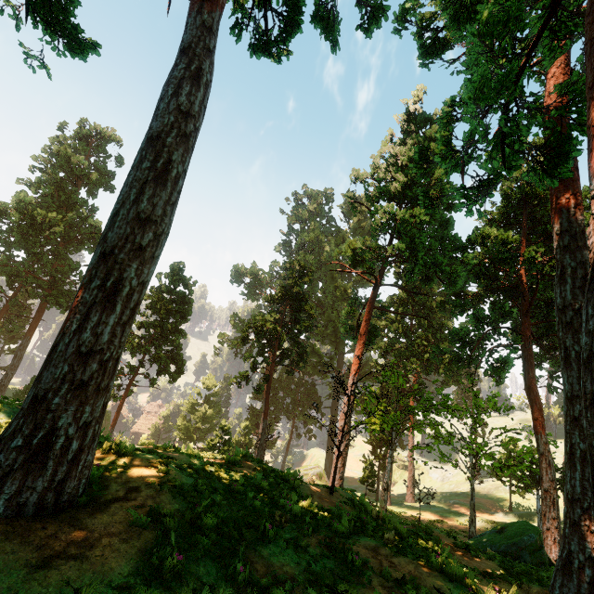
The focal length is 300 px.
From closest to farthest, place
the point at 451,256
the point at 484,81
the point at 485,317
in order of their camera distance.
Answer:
the point at 484,81 < the point at 485,317 < the point at 451,256

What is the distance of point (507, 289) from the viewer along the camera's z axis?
2727 cm

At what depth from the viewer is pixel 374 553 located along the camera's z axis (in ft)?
22.6

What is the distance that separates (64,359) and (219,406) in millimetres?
52448

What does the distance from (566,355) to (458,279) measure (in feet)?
49.8

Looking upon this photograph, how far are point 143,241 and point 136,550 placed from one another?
486 cm

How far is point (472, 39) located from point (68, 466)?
955 cm

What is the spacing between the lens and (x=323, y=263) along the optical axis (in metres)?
60.7

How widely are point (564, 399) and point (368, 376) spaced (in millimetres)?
51904

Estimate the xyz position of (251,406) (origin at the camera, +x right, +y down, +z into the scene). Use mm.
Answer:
(-8672, 21189, 57219)

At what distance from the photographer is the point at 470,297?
30.1 meters

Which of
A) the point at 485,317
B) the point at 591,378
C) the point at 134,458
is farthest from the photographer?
the point at 485,317

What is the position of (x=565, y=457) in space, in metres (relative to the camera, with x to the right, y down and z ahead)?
(7.20, 4.29, 7.96)

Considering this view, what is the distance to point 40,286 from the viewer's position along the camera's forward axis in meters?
37.5

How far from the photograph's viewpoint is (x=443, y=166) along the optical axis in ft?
25.3

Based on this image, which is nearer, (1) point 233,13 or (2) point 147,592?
(2) point 147,592

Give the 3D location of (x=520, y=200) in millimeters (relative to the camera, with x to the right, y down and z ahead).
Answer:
(22230, -9659, 29578)

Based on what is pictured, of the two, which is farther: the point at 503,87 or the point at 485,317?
the point at 485,317

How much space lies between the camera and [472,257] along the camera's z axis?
2341 cm

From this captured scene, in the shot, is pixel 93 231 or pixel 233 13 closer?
pixel 233 13

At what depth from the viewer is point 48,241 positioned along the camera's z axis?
126ft

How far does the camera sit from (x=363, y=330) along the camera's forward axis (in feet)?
82.2

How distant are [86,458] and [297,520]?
4.95m
